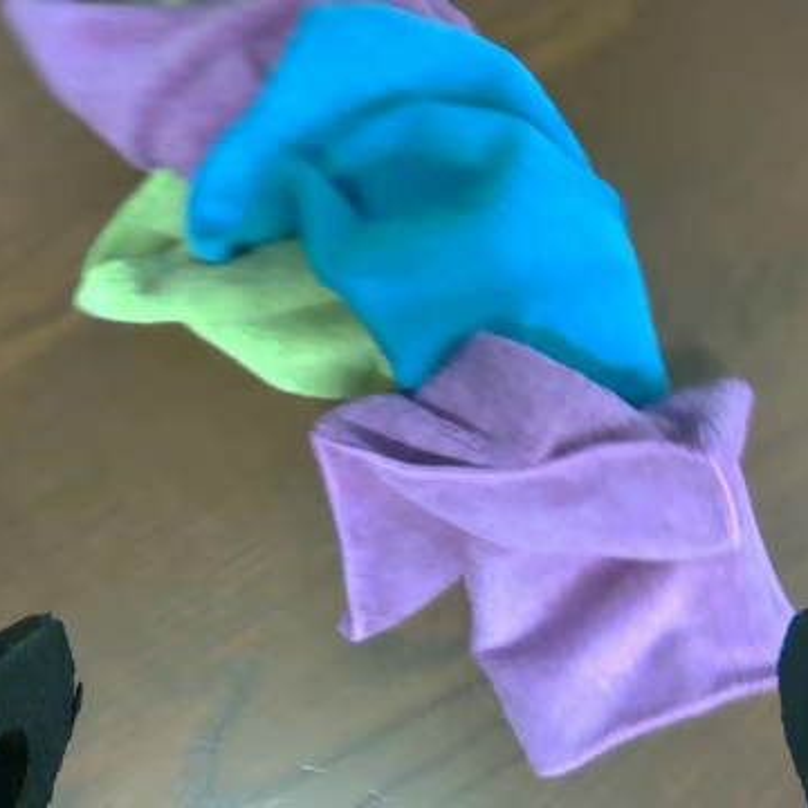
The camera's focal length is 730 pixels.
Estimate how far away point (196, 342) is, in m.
0.36
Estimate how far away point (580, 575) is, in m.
0.32
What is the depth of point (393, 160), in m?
0.33
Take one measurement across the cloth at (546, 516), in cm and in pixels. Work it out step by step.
Actual span ≈ 17.6 cm
Edge pixels: (514, 345), (592, 757)
Span in pixels = √((592 - 514)² + (757 - 345)²) = 419 px
